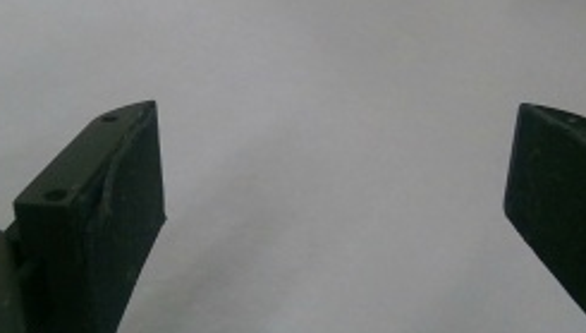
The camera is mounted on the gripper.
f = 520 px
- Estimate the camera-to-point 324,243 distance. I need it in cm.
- 16.7 cm
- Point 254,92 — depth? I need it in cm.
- 18.9 cm
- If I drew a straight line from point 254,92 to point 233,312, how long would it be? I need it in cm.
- 7.9 cm
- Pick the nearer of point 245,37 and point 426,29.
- point 245,37
